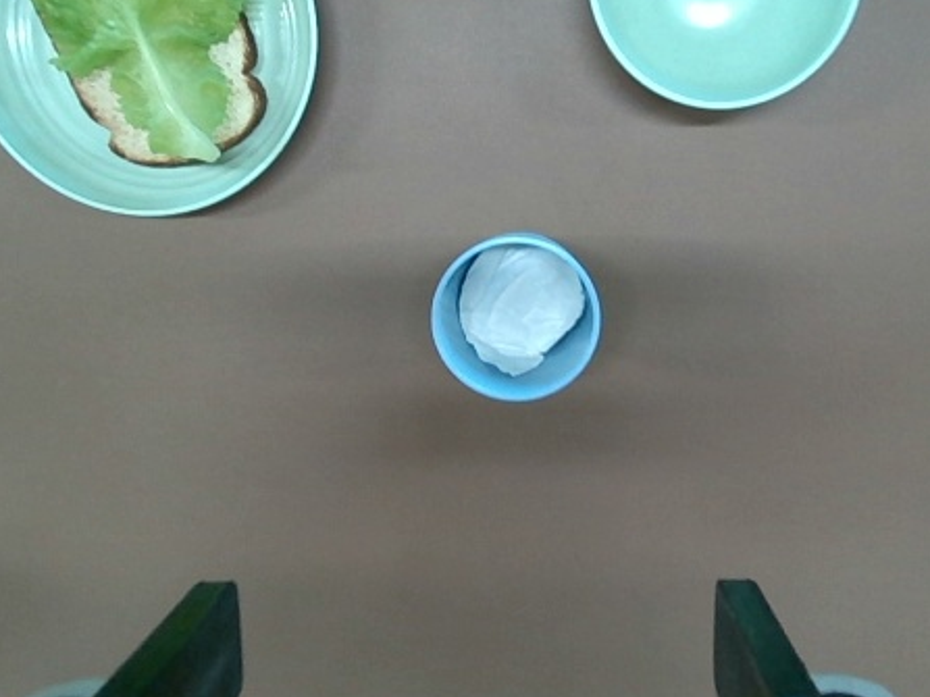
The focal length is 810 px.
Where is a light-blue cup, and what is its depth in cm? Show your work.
Position in the image: (569, 358)
Endpoints: (442, 355), (591, 281)
Size in the image = sqrt((591 - 442)^2 + (355 - 281)^2) = 166 px
Real size: about 8.4 cm
Distance = focal length * real size / size in the image = 810 * 8.4 / 166 = 41.0 cm
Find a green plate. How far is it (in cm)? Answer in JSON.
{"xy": [21, 96], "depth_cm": 44.9}
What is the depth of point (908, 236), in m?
0.468
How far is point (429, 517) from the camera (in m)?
0.507
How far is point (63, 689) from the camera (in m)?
0.536
